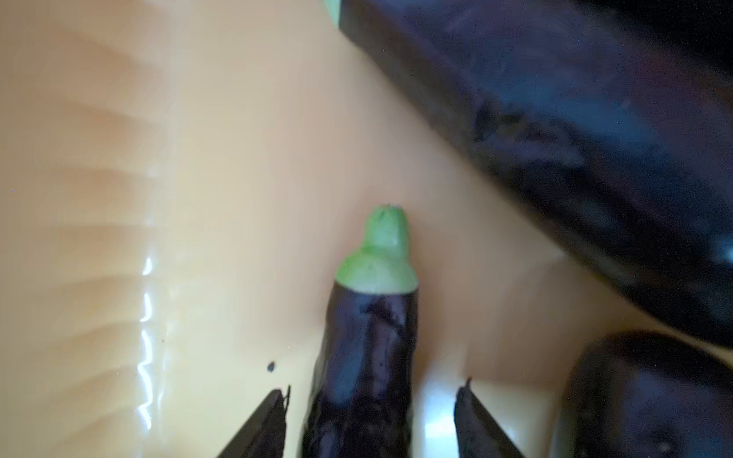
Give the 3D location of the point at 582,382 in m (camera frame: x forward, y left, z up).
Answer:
(0.076, -0.058, -0.038)

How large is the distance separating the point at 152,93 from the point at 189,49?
2.4 centimetres

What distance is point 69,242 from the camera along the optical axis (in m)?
0.119

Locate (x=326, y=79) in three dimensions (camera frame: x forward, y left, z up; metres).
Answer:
(0.111, 0.015, 0.052)

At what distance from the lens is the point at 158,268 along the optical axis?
0.473ft

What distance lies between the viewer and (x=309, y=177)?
0.386ft

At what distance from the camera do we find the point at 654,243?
0.183ft

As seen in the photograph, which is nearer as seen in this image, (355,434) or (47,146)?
(355,434)

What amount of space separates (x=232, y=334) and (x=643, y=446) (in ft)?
0.475

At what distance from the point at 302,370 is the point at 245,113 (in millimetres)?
104

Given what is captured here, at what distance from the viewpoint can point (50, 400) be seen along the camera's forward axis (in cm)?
12.2

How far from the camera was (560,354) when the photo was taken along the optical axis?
3.75 inches

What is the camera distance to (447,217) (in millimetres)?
103

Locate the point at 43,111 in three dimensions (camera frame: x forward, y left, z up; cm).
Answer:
(10.6, 11.3, 3.8)

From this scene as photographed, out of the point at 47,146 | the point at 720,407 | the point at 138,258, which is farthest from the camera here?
the point at 138,258

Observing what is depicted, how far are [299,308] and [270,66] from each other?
92 millimetres

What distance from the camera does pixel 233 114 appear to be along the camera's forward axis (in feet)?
0.411

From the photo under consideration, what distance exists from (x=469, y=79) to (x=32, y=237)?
6.11 inches

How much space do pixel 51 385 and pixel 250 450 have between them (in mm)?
116

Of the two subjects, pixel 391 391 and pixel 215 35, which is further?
pixel 215 35

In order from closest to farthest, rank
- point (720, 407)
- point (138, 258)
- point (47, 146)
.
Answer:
point (720, 407)
point (47, 146)
point (138, 258)

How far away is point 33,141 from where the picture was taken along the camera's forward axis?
0.106m

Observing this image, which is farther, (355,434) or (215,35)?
(215,35)
